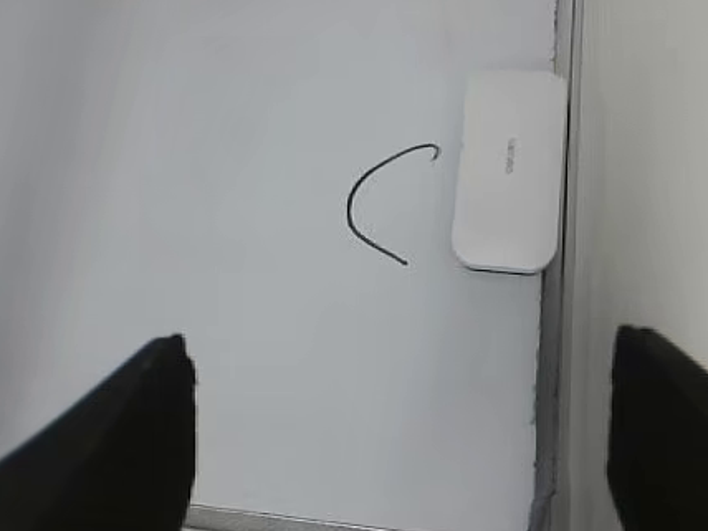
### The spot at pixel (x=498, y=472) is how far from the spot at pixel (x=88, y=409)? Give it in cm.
approximately 37.4 cm

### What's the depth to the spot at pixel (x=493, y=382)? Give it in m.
approximately 0.461 m

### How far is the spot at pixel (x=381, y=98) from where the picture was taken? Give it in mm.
approximately 537 mm

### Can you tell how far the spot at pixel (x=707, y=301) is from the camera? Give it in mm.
approximately 465 mm

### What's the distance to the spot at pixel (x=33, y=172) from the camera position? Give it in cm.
approximately 56.0 cm

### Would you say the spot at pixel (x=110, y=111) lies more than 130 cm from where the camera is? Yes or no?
no

